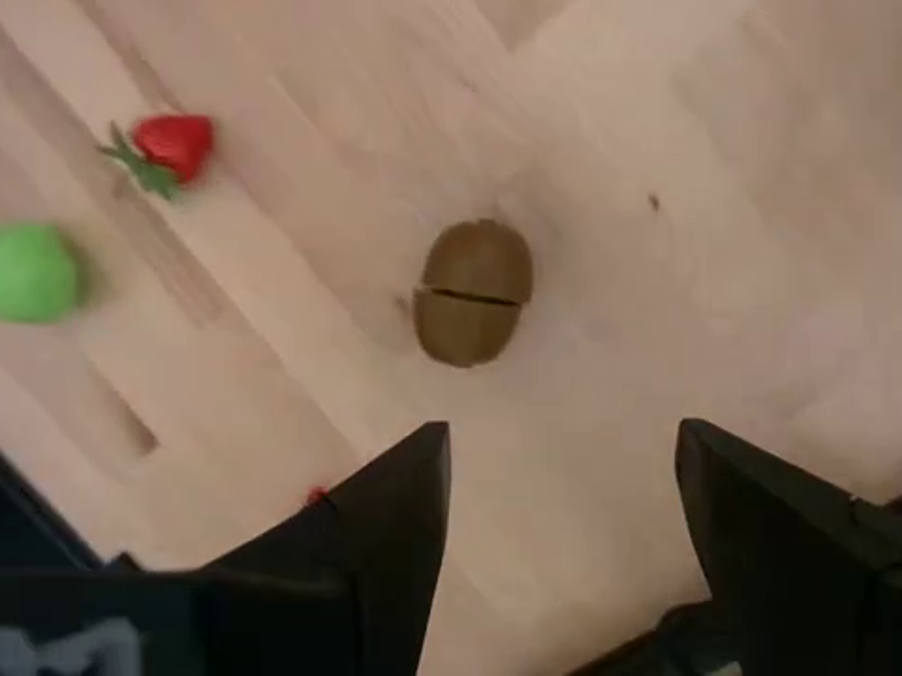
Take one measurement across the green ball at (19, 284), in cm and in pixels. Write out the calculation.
Real size ≈ 4.9 cm
Edges: (19, 222), (19, 322)
Size in the image = 322 − 222 = 100 px
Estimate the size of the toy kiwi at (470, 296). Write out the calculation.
Real size ≈ 6.5 cm
Edges: (442, 362), (501, 224)
Size in the image = √((501 − 442)² + (362 − 224)²) = 150 px
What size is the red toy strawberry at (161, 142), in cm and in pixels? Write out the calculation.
Real size ≈ 3.7 cm
Edges: (133, 174), (187, 114)
Size in the image = √((187 − 133)² + (174 − 114)²) = 81 px
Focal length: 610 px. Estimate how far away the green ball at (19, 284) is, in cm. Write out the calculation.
Distance from the camera = focal length × real size / size in the image = 610 × 4.9 / 100 = 29.9 cm
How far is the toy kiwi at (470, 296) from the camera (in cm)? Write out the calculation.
Distance from the camera = focal length × real size / size in the image = 610 × 6.5 / 150 = 26.4 cm
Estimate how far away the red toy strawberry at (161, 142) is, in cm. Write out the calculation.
Distance from the camera = focal length × real size / size in the image = 610 × 3.7 / 81 = 27.9 cm
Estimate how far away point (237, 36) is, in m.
0.28
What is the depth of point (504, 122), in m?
0.28
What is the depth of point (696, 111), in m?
0.27
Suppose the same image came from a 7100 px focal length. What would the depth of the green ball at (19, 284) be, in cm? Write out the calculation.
Distance from the camera = focal length × real size / size in the image = 7100 × 4.9 / 100 = 347.9 cm
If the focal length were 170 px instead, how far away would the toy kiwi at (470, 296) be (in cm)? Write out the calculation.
Distance from the camera = focal length × real size / size in the image = 170 × 6.5 / 150 = 7.4 cm
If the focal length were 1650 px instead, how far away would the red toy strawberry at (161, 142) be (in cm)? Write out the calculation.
Distance from the camera = focal length × real size / size in the image = 1650 × 3.7 / 81 = 75.4 cm
